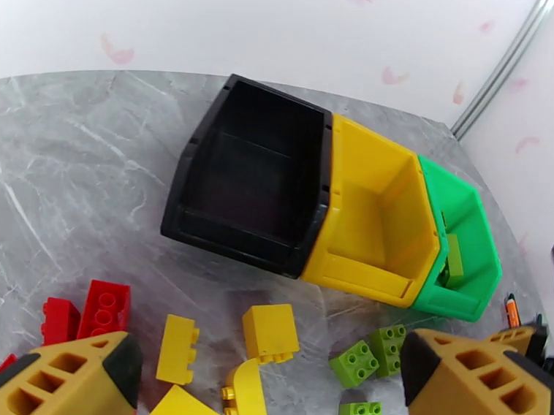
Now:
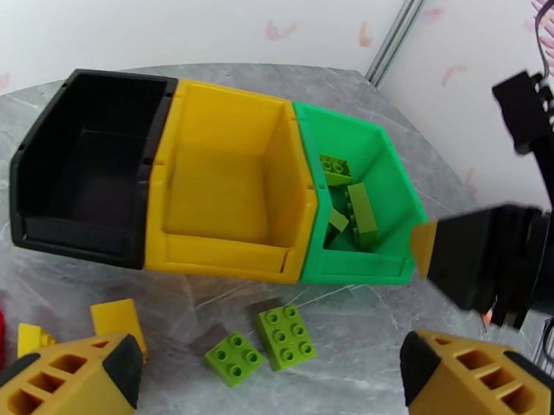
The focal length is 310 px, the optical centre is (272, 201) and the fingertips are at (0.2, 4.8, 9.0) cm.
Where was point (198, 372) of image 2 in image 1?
[323, 373]
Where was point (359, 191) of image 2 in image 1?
[452, 240]
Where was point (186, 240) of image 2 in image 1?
[342, 260]
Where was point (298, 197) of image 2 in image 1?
[426, 240]
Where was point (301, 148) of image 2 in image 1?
[427, 199]
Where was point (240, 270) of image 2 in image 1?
[374, 291]
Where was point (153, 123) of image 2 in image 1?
[322, 152]
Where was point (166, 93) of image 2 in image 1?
[325, 124]
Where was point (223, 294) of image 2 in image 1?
[348, 309]
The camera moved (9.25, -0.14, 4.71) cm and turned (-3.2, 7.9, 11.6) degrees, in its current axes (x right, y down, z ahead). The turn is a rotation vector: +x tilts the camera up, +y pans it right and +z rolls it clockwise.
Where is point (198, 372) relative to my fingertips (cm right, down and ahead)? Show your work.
Same point in image 1: (323, 373)
Lens distortion: too large to triangulate
Depth ≈ 19.6 cm
Right of the camera ≈ -5.4 cm
Down from the camera ≈ 12.6 cm
From the fingertips = (right, down, depth) - fingertips = (-5.4, 12.6, 19.6) - (0.2, 4.8, 9.0) = (-5.6, 7.8, 10.6) cm
Would closing now pinch that exact spot? no
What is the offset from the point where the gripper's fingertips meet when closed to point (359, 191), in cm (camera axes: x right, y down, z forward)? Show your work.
Same point in image 1: (452, 240)
Lens distortion: too large to triangulate
Depth ≈ 32.4 cm
Right of the camera ≈ 9.4 cm
Down from the camera ≈ -1.1 cm
From the fingertips = (right, down, depth) - fingertips = (9.4, -1.1, 32.4) - (0.2, 4.8, 9.0) = (9.2, -5.9, 23.4) cm
Would closing now pinch that exact spot? no
